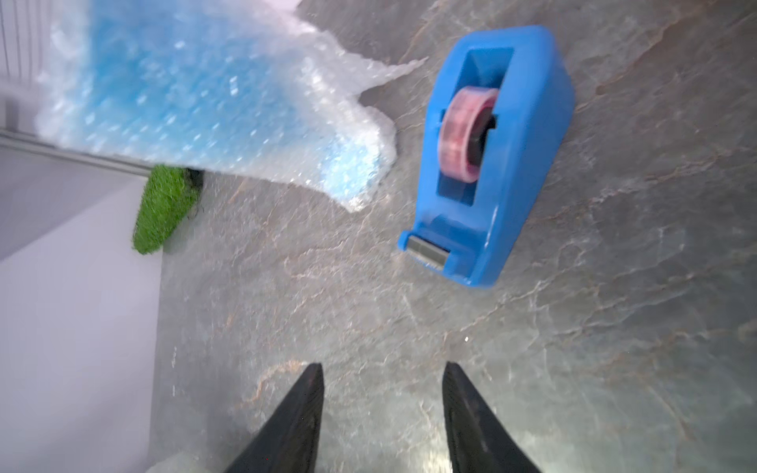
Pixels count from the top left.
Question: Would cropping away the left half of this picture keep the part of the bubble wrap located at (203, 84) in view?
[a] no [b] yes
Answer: [a] no

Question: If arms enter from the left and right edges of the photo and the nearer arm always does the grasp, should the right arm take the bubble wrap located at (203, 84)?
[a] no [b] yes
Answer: [a] no

